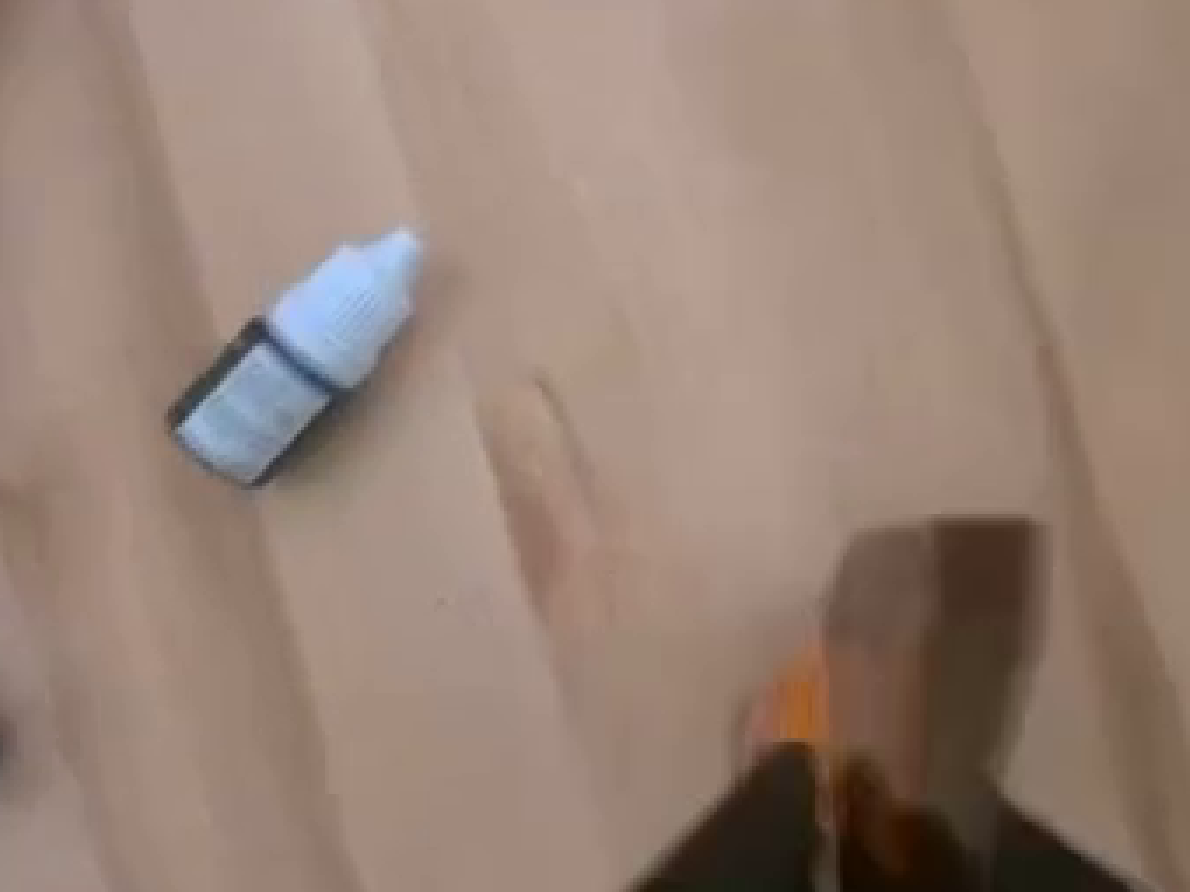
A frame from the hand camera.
Taking its longest dimension, the white cap @ [341, 316] measures about 1.0in.
The camera is separated from the white cap @ [341, 316] by 7.1in.
